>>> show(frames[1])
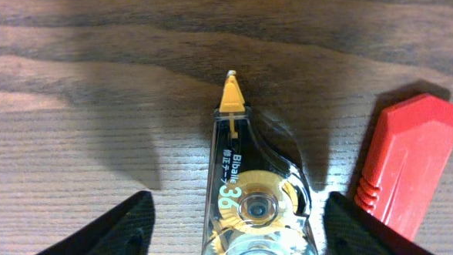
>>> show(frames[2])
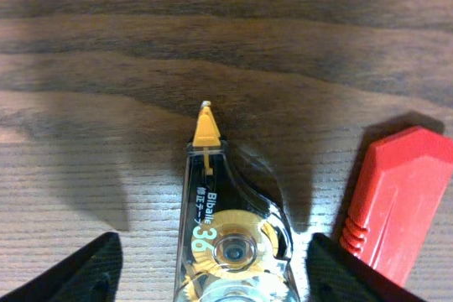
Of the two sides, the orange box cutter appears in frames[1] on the right.
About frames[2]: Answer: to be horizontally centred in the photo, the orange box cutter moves left.
